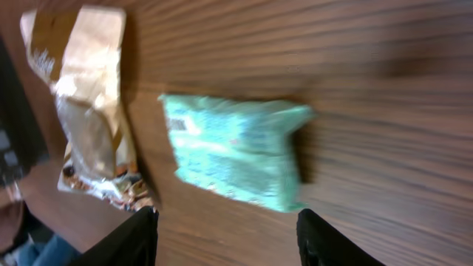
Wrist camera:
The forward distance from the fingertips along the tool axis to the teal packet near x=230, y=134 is 2.6 in.
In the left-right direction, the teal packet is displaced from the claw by 0.1 in left.
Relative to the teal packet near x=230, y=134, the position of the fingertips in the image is lower.
